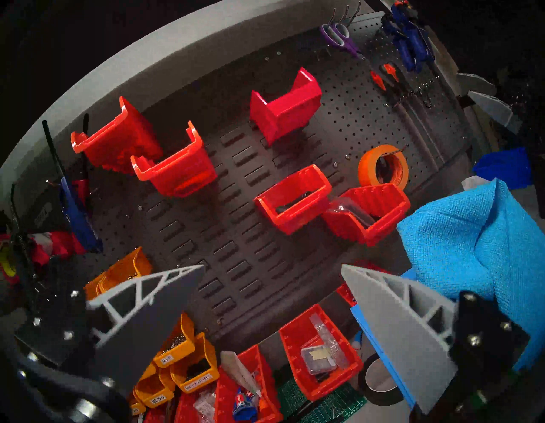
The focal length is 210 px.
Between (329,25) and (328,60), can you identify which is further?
(328,60)

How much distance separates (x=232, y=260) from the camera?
1.467ft

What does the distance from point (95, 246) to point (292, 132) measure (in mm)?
448

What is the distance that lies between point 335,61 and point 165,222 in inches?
22.36

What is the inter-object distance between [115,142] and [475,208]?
17.52 inches

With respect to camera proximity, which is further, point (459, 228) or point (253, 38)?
point (253, 38)

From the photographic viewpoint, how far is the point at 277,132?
388mm

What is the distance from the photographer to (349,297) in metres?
0.41

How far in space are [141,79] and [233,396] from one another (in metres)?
0.82

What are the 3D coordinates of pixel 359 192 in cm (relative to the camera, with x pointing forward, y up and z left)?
(43.6, 4.1, -18.9)

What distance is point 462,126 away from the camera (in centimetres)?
54.4

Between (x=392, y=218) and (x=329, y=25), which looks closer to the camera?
(x=392, y=218)

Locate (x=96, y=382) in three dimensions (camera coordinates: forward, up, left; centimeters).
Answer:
(4.0, -4.7, 4.8)

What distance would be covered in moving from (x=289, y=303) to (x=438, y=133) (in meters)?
0.62

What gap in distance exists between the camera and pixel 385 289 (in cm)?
7.5

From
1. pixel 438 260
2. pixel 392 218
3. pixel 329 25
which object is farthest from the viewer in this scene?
pixel 329 25

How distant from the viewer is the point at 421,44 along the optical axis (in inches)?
15.80

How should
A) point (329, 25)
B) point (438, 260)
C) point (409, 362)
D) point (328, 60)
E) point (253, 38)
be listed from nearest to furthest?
point (409, 362) → point (438, 260) → point (329, 25) → point (328, 60) → point (253, 38)

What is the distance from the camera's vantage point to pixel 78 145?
257mm

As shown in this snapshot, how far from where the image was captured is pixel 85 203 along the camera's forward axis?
1.085 feet

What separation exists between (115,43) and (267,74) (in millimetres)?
371

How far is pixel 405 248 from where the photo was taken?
0.18 m

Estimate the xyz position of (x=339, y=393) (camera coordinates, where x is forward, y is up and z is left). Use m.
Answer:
(0.363, -0.369, -0.138)
